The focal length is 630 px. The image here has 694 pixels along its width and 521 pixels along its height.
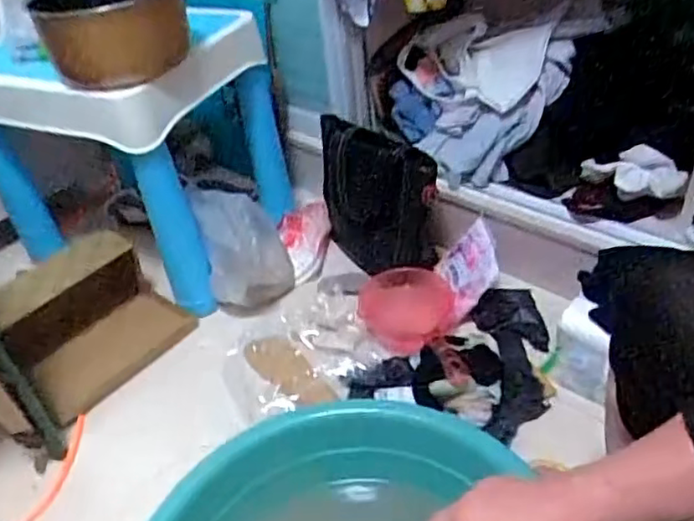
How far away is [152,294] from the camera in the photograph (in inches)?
44.97

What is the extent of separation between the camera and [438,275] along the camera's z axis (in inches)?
42.04

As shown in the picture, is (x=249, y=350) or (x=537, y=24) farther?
(x=537, y=24)

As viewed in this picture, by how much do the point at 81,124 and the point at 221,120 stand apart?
45.7 centimetres

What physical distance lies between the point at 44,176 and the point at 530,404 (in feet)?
3.284

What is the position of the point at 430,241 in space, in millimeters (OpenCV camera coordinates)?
(171, -39, 1296)

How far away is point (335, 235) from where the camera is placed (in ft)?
4.186

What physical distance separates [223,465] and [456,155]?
68.9 centimetres

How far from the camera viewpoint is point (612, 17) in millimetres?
1061

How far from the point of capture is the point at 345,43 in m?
1.137

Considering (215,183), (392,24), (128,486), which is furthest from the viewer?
(215,183)

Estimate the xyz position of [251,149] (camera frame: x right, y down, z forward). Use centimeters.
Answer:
(-22.2, -25.8, 147.0)

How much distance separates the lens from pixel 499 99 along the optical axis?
1.110m

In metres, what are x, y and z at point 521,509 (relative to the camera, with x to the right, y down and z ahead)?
(0.123, 0.176, 0.447)

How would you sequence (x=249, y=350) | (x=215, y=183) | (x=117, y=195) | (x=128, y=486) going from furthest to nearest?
(x=215, y=183)
(x=117, y=195)
(x=249, y=350)
(x=128, y=486)

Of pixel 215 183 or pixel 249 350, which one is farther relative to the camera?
pixel 215 183

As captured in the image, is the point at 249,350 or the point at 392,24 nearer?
the point at 249,350

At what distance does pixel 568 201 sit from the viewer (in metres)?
1.056

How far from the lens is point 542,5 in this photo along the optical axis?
133.9 cm

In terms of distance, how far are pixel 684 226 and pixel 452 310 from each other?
1.293ft

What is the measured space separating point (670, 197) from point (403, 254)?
514 mm

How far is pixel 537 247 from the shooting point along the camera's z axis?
42.29 inches

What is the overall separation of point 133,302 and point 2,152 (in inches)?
15.03
